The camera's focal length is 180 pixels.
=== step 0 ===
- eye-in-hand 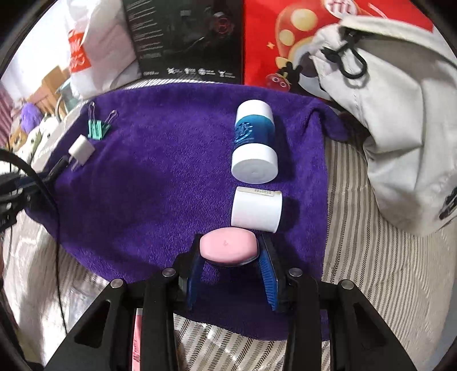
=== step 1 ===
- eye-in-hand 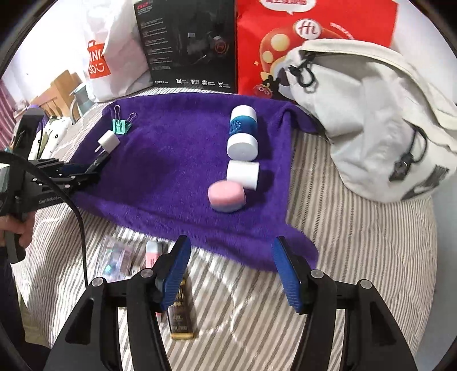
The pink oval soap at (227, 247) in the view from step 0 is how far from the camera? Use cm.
Roughly 9.4 centimeters.
